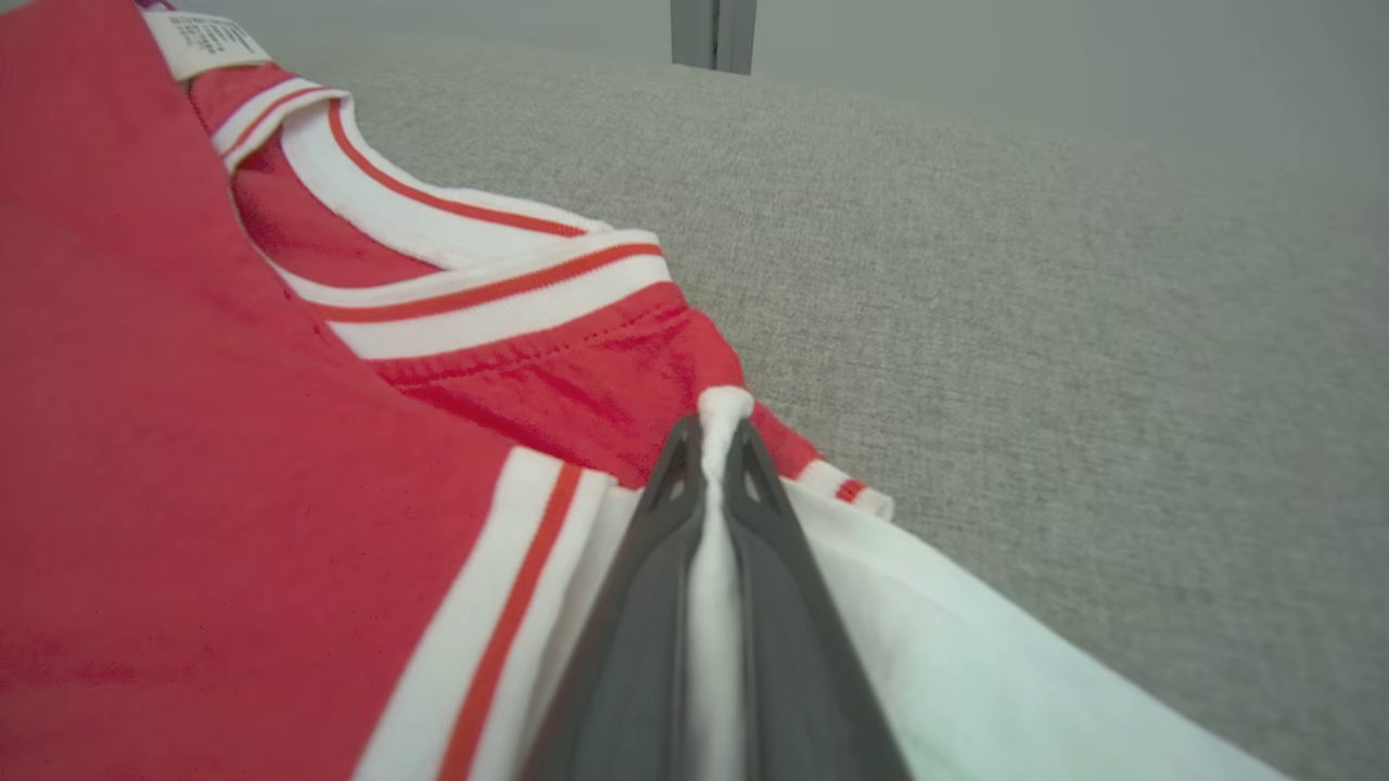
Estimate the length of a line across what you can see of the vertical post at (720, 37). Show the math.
Physical size ≈ 7.5 cm
Opposite edges: (671, 37), (753, 37)
Size in pixels = 753 − 671 = 82 px
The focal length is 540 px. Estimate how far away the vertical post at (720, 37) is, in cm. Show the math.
Distance from the camera = focal length × physical size ÷ size in pixels = 540 × 7.5 ÷ 82 = 49.4 cm
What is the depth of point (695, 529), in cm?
7.5
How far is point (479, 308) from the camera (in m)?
0.11
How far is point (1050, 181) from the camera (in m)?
0.17
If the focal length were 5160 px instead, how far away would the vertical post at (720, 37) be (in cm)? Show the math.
Distance from the camera = focal length × physical size ÷ size in pixels = 5160 × 7.5 ÷ 82 = 472.0 cm
